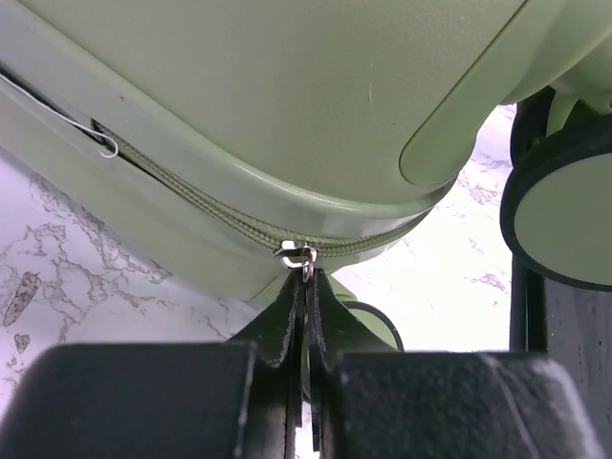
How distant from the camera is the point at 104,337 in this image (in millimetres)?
184

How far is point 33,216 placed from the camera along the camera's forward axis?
0.20m

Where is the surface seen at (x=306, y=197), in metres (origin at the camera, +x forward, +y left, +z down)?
(0.106, 0.001, -0.010)

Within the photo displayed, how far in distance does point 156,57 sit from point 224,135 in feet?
0.08

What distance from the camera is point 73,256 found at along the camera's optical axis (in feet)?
0.64

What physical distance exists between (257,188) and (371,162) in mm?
32

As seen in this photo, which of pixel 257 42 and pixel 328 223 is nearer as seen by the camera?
pixel 257 42

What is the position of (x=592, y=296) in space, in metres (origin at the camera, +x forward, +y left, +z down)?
(0.374, -0.283, 0.066)

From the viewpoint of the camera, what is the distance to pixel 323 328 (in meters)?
0.09

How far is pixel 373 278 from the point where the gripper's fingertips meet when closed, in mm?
132

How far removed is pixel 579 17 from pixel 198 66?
8.3 centimetres

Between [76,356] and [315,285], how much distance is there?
8.8 centimetres

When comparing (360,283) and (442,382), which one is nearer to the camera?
(442,382)

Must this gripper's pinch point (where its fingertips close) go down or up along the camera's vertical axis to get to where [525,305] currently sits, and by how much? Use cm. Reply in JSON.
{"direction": "down", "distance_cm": 4.9}

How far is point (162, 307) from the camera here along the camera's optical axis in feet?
0.66

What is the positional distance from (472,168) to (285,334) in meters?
0.37

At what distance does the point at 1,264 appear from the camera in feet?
0.59

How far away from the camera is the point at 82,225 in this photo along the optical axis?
20.5 cm

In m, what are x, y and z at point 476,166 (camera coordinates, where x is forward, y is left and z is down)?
(0.405, -0.179, -0.070)

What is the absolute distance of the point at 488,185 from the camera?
397mm

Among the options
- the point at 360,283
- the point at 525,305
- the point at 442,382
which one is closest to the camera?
the point at 442,382

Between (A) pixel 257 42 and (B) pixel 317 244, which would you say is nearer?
(A) pixel 257 42

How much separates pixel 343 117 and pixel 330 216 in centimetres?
3.0

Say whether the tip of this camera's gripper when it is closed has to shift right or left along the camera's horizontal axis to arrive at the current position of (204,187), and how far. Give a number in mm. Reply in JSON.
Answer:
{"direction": "left", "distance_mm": 30}

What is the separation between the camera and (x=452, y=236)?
33.3 centimetres

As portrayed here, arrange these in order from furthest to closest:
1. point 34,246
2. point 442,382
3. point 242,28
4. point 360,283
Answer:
point 360,283
point 34,246
point 242,28
point 442,382

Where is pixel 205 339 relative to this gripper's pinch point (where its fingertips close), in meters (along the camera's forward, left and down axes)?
(0.054, 0.056, 0.041)
